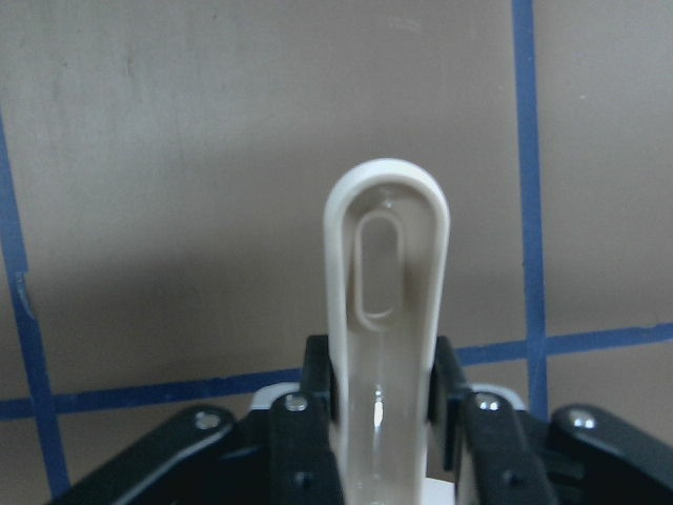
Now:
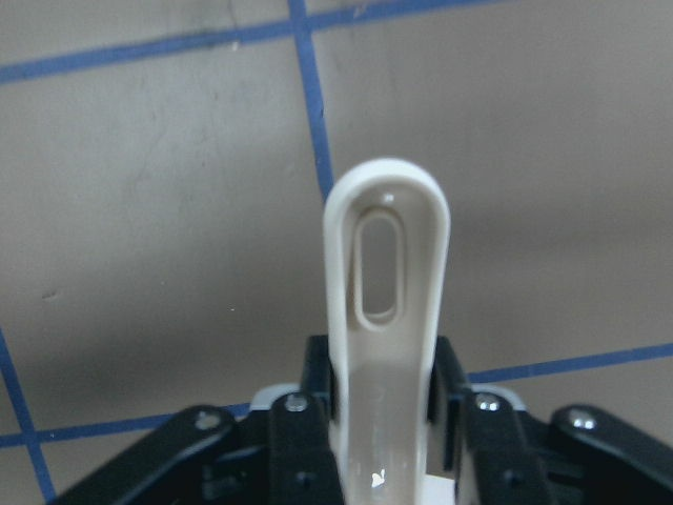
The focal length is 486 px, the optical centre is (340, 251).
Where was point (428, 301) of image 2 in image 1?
moved
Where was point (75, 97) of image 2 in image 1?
out of view
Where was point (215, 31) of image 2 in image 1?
out of view
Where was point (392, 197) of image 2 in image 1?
moved
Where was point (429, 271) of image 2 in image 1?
moved
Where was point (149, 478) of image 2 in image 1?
on the gripper
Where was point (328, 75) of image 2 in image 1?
out of view
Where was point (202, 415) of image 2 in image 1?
on the gripper
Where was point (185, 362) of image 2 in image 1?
out of view
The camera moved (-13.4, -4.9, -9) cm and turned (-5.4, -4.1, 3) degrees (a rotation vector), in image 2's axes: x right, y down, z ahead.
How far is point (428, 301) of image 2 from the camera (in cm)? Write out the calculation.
Same point in image 1: it moved, so can't triangulate
Depth ≈ 14.2 cm
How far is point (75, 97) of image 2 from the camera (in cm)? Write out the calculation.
Same point in image 1: out of view, so can't triangulate
Depth ≈ 29.7 cm
